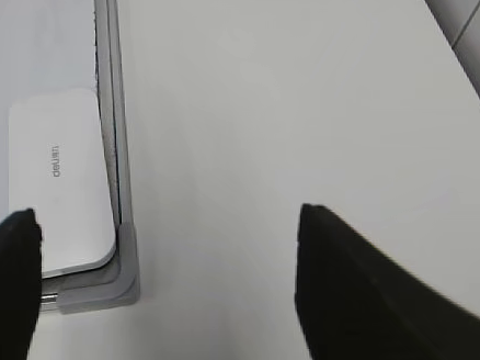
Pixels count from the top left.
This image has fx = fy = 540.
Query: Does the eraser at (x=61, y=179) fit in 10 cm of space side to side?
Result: yes
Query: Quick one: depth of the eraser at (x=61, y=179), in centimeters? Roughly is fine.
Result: approx. 35 cm
